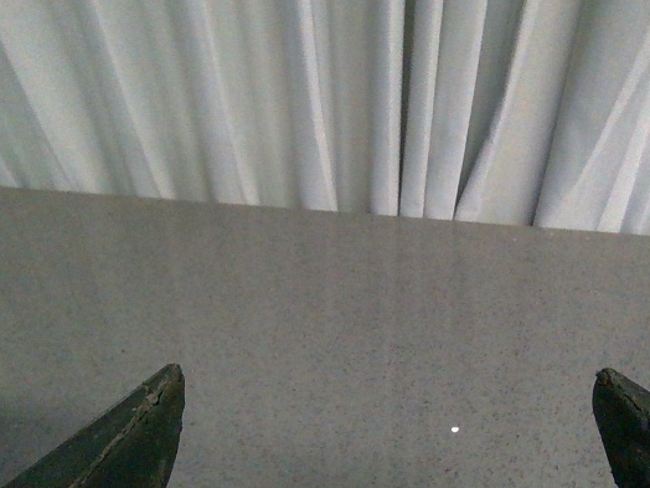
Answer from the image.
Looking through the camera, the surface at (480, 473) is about 32.8 centimetres away.
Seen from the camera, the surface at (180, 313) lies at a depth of 51.4 centimetres.
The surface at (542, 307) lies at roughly 48.6 centimetres from the camera.
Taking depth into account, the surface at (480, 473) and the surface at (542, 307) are 21.6 centimetres apart.
